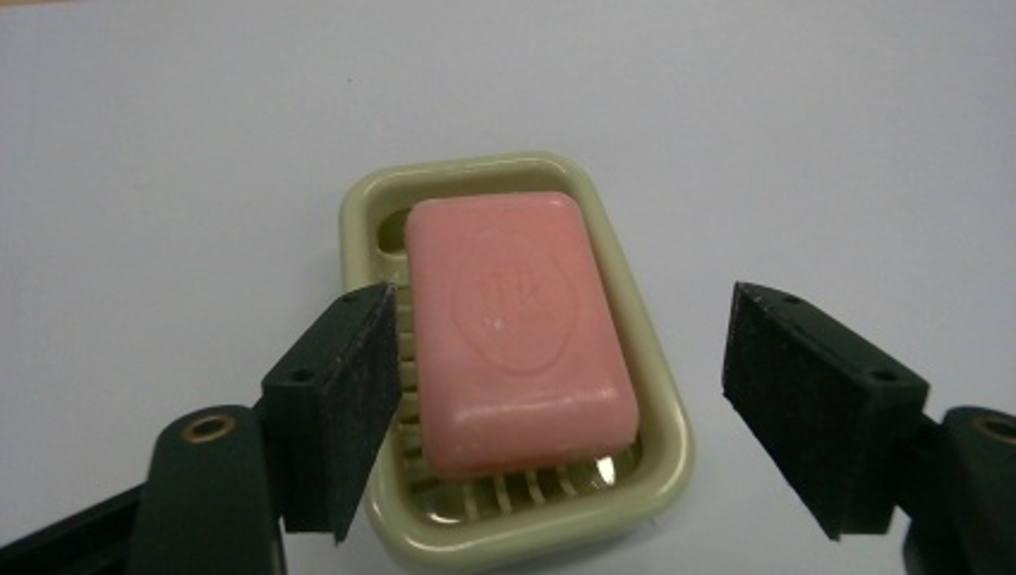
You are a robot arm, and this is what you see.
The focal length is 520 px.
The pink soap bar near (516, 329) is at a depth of 13.0cm.
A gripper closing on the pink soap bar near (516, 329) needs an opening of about 5.0cm.
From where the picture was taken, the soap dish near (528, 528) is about 12.0cm away.
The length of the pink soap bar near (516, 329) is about 7.5cm.
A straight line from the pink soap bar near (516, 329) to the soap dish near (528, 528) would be 4.6cm long.
